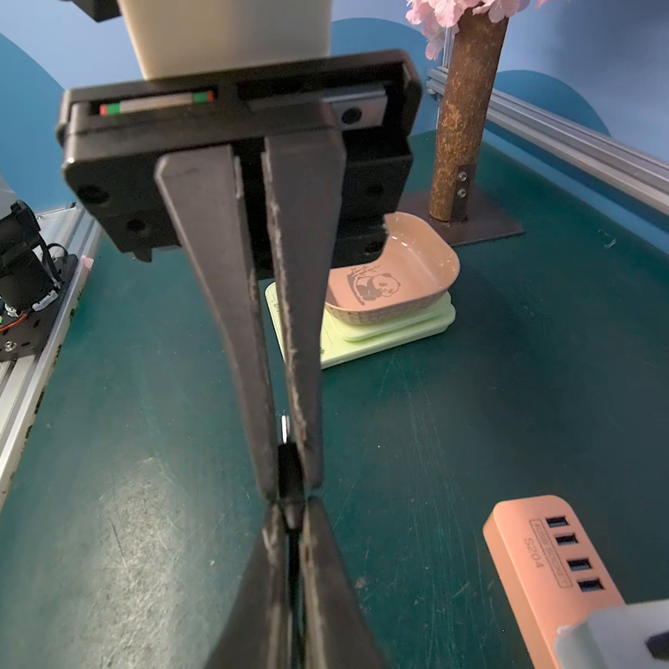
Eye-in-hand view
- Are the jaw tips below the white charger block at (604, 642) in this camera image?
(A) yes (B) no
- B
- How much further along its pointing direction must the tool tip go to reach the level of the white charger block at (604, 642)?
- 24 millimetres
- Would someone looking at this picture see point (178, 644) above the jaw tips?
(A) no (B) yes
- A
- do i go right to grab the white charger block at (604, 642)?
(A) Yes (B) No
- A
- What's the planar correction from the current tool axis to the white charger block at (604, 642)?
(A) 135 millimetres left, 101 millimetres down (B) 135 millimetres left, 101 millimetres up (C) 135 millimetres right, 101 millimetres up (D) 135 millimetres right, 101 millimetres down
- D
